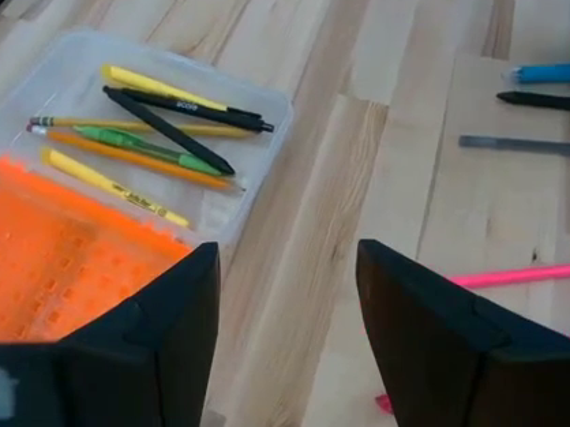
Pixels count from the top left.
- What planar move lines the claw up with the pink pencil at pixel column 532, row 274, no forward motion?
- Right: 177mm, down: 101mm
- Left or right: where is the black pen at pixel column 127, row 101 relative to the jaws?
- Left
- Estimate the camera's range to the black pen at pixel column 127, row 101.
- 368mm
- sideways offset the green pen at pixel column 115, row 138 vs gripper
- Left: 120mm
